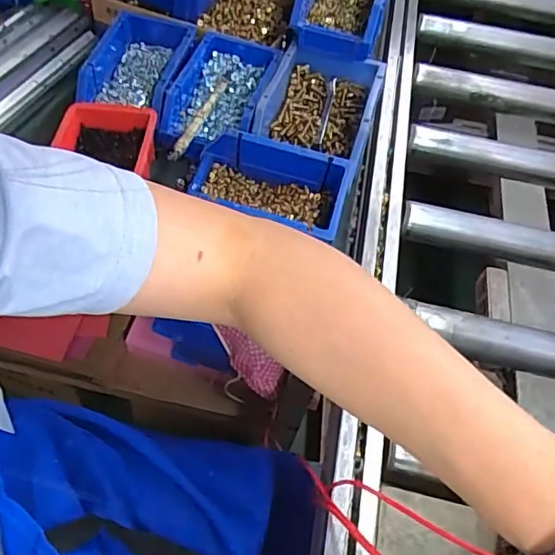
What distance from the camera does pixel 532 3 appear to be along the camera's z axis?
0.995 m

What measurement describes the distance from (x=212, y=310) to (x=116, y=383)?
1.998 feet

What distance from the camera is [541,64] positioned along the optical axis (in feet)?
3.093

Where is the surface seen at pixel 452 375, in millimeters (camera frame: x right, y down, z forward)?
(84, 47, 267)

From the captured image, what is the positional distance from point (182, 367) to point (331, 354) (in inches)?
24.99

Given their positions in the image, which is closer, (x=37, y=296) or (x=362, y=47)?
(x=37, y=296)

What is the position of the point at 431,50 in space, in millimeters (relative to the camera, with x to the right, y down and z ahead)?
(281, -415, 978)

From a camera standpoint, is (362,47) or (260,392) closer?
(362,47)

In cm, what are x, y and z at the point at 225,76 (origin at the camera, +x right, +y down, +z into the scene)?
(-6.5, -24.7, 65.2)

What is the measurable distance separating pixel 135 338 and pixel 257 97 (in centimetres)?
45.3

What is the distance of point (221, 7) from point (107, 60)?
0.186 m

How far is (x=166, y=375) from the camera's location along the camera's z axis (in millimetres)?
874

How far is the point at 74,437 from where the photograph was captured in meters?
0.550

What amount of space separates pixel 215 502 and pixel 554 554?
0.395m

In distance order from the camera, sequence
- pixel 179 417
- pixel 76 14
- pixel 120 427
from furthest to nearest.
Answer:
1. pixel 179 417
2. pixel 76 14
3. pixel 120 427

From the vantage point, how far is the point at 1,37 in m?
0.674

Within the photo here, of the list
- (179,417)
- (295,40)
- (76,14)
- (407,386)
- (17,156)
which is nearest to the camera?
(17,156)

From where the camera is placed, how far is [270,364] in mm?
686

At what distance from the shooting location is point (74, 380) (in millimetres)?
849

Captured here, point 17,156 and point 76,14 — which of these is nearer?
point 17,156

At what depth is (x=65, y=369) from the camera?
85.2 cm

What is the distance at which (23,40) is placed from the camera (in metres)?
0.683

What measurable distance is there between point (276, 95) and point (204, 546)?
19.81 inches
